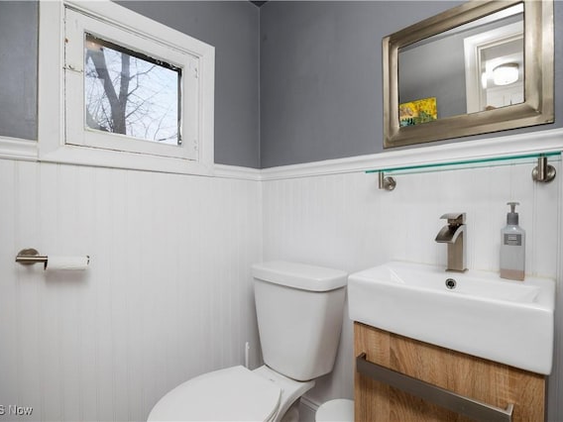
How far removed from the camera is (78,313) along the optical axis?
1.12 meters

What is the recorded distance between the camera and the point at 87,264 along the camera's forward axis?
1069mm

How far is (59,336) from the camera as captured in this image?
42.5 inches

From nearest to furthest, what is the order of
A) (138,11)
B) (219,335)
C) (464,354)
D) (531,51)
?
(464,354) → (531,51) → (138,11) → (219,335)

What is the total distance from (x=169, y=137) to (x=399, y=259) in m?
1.13

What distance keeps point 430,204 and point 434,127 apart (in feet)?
0.92

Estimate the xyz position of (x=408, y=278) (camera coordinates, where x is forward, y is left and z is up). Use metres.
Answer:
(1.01, -0.44, -0.23)

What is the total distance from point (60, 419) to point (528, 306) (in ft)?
4.83

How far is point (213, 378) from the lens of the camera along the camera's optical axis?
3.77ft

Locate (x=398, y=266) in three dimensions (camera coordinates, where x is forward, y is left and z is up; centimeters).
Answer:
(107, -43, -20)

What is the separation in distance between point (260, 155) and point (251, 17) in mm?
760

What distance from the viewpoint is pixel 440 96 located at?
104 cm

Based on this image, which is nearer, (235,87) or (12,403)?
(12,403)

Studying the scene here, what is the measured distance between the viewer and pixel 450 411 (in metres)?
0.73

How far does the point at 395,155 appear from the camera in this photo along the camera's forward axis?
3.79 feet

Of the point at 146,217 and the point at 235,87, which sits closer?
the point at 146,217

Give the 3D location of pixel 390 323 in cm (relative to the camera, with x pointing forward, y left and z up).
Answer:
(80, -30, -31)

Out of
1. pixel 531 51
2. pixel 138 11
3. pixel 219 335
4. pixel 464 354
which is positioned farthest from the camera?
pixel 219 335

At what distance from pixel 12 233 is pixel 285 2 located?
1560 mm

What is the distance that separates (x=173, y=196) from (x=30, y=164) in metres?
0.49

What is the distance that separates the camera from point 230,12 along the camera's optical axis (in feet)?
5.13

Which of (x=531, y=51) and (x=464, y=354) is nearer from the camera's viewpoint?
(x=464, y=354)

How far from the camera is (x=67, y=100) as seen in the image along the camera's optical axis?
110 cm
